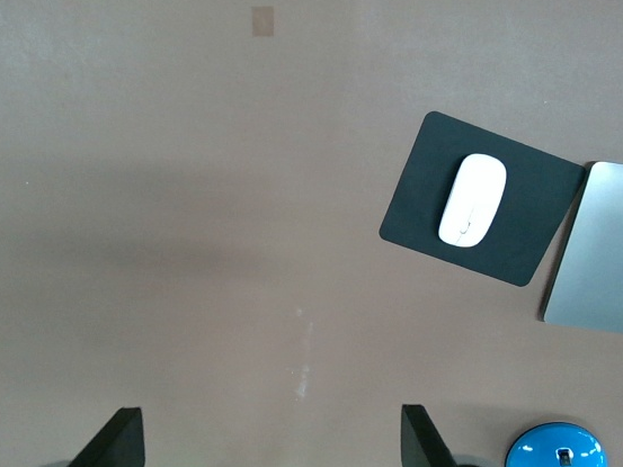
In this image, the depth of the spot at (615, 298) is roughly 0.561 metres.
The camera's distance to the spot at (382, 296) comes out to 0.570 metres.
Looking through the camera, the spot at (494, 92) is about 0.505 metres away.
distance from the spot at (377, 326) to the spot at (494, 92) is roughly 0.318 metres
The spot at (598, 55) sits 0.494 metres from the camera.
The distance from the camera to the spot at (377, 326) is 0.581 metres.
